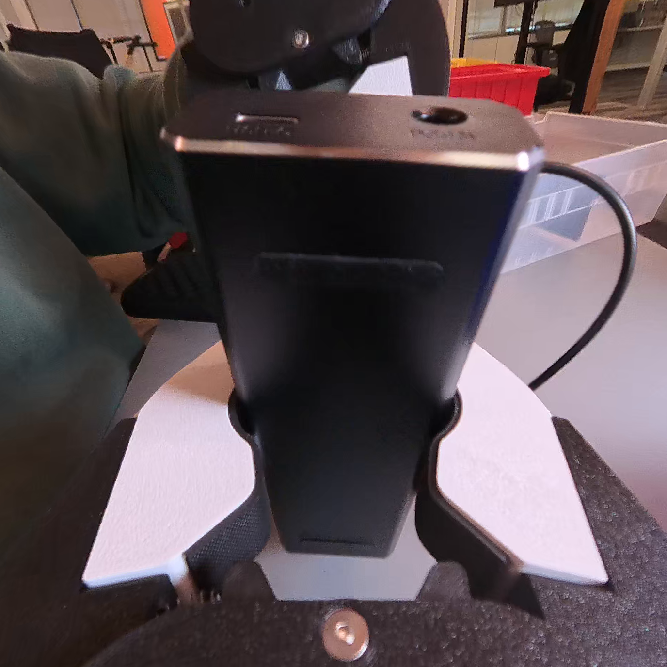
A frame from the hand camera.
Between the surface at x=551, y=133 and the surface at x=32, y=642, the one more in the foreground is the surface at x=32, y=642.
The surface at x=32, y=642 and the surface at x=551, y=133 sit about 29 in from each other.
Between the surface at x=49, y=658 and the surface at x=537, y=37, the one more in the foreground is the surface at x=49, y=658.
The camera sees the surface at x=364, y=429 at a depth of 4 in.
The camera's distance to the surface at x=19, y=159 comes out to 13 in.
